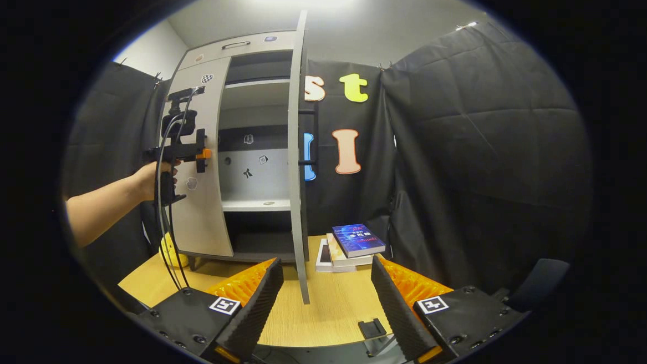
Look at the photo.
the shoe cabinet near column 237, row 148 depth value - 66.7 centimeters
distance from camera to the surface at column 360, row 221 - 97.8 centimeters
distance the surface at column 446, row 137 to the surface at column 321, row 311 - 81.2 centimeters
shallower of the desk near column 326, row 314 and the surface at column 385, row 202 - the desk near column 326, row 314
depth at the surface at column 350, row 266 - 57.9 centimeters
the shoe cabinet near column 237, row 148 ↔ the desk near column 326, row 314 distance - 75.1 centimeters
